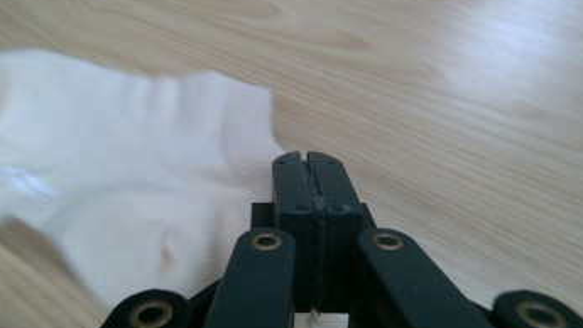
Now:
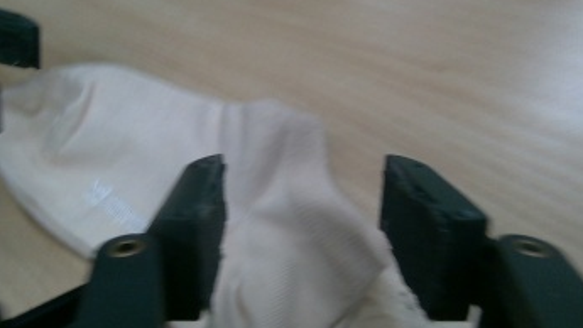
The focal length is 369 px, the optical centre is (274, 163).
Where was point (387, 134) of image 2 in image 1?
hidden
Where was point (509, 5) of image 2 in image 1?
[359, 87]
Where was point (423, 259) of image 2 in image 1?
on the gripper
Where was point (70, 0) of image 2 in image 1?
out of view
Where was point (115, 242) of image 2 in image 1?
on the gripper
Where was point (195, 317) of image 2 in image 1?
on the gripper
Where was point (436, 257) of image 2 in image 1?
on the gripper
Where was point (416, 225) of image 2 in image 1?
on the gripper
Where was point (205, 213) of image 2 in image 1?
on the gripper
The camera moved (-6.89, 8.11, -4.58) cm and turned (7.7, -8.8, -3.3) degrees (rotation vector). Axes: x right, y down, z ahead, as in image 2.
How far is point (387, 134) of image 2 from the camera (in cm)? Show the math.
Match in image 1: hidden, so can't triangulate
Depth ≈ 16.6 cm
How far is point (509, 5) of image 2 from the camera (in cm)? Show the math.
Match in image 1: (359, 87)
Lens distortion: small
Without the rotation = (359, 87) rotated by (-7.7, 8.8, 3.3) degrees = (422, 142)
Parallax in y = 142 - 5 = 137 px
Pixels from centre = 142 - 163 = -21 px
Depth = (focal length * move down - pixels from centre * move ahead) / parallax = (369 * 8.11 - (-21) * (-4.58)) / 137 = (2992.59 - 96.18) / 137 = 2896.41 / 137 = 21.1 cm
